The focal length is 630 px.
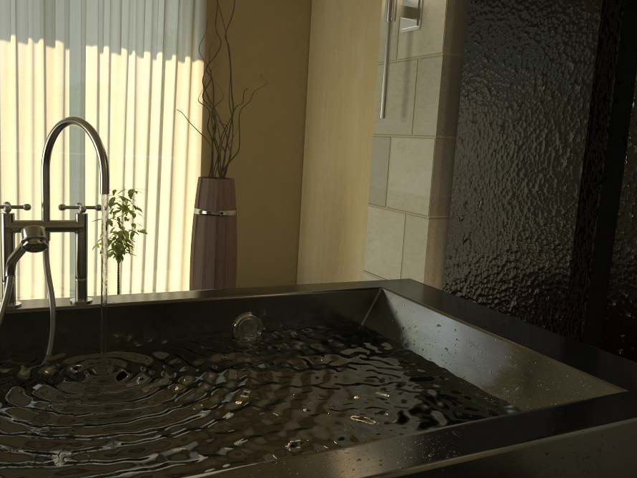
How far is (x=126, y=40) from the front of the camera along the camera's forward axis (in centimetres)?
359

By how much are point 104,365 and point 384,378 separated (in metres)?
0.65

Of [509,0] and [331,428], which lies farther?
[509,0]

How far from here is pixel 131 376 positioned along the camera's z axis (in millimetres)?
1460

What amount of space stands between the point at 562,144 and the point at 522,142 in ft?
0.54

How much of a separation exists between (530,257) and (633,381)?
2.61 ft

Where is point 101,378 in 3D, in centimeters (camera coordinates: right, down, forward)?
(-48, 31, 141)

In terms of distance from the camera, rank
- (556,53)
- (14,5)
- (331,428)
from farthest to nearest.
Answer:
(14,5)
(556,53)
(331,428)

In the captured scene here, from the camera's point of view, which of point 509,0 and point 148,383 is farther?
point 509,0

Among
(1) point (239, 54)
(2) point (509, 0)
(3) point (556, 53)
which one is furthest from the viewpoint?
(1) point (239, 54)

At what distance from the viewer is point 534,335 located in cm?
155

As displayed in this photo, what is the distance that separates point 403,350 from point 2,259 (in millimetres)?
1040

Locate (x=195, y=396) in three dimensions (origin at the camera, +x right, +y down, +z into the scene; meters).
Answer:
(-0.26, 0.34, 1.36)

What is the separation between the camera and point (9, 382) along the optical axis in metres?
1.37

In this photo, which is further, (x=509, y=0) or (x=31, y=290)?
(x=31, y=290)

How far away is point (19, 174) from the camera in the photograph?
344 centimetres

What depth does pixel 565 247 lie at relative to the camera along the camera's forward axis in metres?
1.89

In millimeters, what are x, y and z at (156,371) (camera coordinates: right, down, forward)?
(-377, 310, 1487)

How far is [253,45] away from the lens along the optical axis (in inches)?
156

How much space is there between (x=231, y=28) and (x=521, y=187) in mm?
2441

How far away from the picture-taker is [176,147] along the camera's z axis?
3.79 m

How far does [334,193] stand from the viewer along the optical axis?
12.6ft

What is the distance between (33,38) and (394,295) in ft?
8.43
